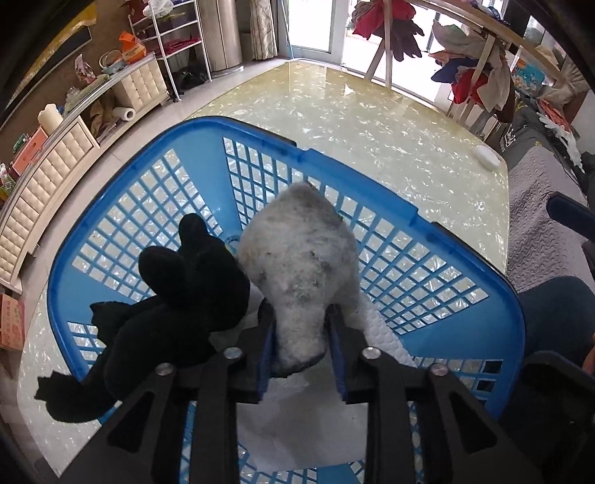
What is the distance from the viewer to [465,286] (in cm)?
9.9

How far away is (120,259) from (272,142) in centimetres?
13.7

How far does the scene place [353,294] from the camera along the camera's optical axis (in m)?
0.12

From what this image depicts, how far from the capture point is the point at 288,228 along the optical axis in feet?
0.39

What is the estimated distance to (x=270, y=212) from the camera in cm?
12.5

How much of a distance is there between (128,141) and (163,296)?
145.8 cm

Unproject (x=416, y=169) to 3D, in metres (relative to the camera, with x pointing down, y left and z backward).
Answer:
(-0.113, -0.165, -0.281)

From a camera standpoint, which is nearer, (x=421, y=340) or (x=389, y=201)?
(x=389, y=201)

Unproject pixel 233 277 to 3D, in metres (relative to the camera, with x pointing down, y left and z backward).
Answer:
(0.016, 0.039, -0.127)

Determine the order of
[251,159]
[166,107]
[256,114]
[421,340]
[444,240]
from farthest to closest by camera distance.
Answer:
1. [166,107]
2. [256,114]
3. [421,340]
4. [251,159]
5. [444,240]

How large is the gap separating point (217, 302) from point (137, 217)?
0.09 metres

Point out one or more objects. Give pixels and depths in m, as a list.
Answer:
- black toy [179,297]: 0.096 m
- white toy [301,268]: 0.106 m

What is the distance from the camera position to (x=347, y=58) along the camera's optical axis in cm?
124.8

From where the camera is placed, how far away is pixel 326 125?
1.029 feet

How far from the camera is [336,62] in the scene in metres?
1.30

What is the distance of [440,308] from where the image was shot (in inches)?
4.80

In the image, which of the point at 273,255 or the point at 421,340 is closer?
the point at 273,255

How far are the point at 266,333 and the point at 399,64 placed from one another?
1.85 metres
